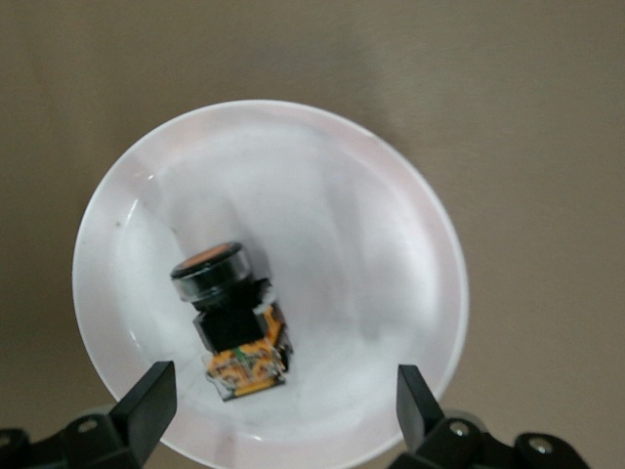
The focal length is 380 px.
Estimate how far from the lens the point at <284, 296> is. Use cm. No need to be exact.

~19 cm

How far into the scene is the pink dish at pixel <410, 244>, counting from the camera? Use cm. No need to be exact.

~18 cm

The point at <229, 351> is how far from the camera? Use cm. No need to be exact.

~17 cm

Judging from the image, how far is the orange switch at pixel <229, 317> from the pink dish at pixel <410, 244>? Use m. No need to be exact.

~0.09 m

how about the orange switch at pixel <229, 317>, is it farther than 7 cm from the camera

yes

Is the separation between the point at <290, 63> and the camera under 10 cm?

no

